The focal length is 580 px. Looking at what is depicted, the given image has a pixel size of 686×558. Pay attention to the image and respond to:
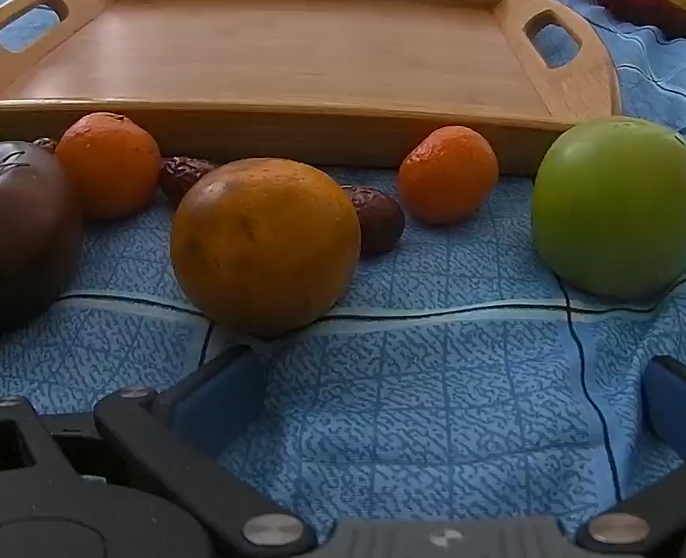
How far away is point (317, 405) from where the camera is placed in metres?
0.14

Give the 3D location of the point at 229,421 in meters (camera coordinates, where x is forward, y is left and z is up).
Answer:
(0.124, 0.025, -0.031)

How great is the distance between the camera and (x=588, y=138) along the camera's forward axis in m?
0.17

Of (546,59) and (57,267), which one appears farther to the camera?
(546,59)

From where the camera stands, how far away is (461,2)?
41.3 centimetres

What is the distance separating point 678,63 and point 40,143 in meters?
0.39

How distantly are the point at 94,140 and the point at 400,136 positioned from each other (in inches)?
4.61

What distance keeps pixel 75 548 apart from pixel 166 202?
17.1 centimetres

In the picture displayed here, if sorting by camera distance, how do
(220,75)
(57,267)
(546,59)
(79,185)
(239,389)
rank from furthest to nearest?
(546,59) > (220,75) > (79,185) > (57,267) > (239,389)

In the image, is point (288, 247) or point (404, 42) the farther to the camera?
point (404, 42)

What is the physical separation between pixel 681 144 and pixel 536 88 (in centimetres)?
15.0

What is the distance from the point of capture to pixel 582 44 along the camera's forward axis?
285 millimetres

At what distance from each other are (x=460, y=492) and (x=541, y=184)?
0.345ft

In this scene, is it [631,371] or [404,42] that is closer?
[631,371]

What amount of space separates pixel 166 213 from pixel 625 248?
154 mm

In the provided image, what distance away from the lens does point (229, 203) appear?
0.15 m

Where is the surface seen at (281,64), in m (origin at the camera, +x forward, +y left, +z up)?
(0.308, 0.036, 0.115)

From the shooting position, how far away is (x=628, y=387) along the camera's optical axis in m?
0.14

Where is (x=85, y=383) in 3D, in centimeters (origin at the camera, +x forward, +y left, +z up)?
(14.8, 7.0, -2.9)

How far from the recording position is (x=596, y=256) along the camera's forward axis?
16.5cm

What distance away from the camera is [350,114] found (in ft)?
0.73

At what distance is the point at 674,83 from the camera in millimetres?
311

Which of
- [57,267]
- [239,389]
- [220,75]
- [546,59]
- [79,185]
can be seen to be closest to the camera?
[239,389]
